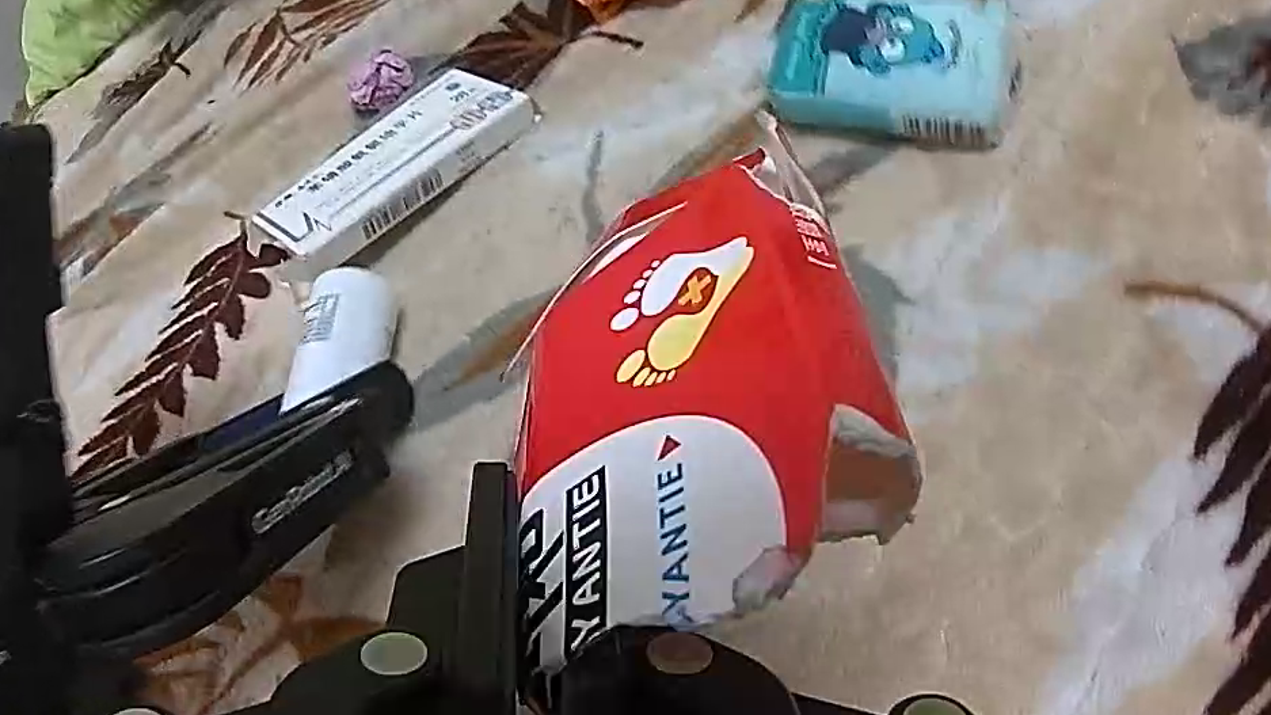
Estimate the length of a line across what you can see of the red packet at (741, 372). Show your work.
Real size ≈ 4.6 cm
Edge pixels: (516, 458), (865, 325)
Apparent size = sqrt((865 - 516)^2 + (458 - 325)^2) = 373 px
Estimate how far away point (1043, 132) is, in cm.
20.4
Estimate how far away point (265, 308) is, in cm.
32.6
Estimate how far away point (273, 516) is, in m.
0.152
